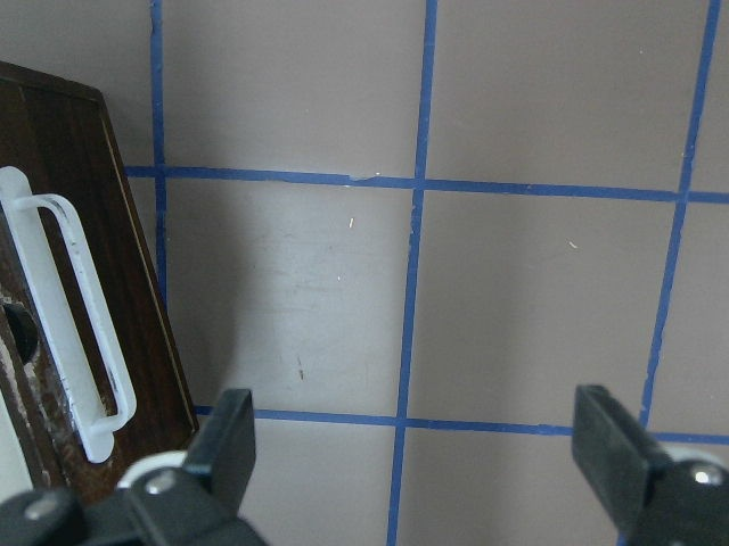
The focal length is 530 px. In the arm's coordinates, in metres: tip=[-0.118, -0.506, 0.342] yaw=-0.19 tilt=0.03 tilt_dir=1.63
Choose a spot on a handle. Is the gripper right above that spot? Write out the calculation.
Handle: pixel (95, 425)
Going straight down, the gripper lands at: (397, 246)
Gap right in the image ≈ -0.207 m
Gap up in the image ≈ -0.097 m
Image right, in the arm's axes = (cos(yaw), sin(yaw)) = (cos(-0.19), sin(-0.19)) = (0.982, -0.189)
Image up, in the arm's axes = (-sin(yaw), cos(yaw)) = (0.189, 0.982)
Move = gap right × image right + gap up × image up = -0.207 × (0.982, -0.189) + (-0.097) × (0.189, 0.982) = (-0.222, -0.056) m
Goal = tip + move = (-0.118, -0.506) + (-0.222, -0.056) = (-0.340, -0.562) m
Length of the move = √((-0.222)² + (-0.056)²) = 0.229 m
Lined up (within 0.02 m)? 0.229 ≥ 0.02, so no
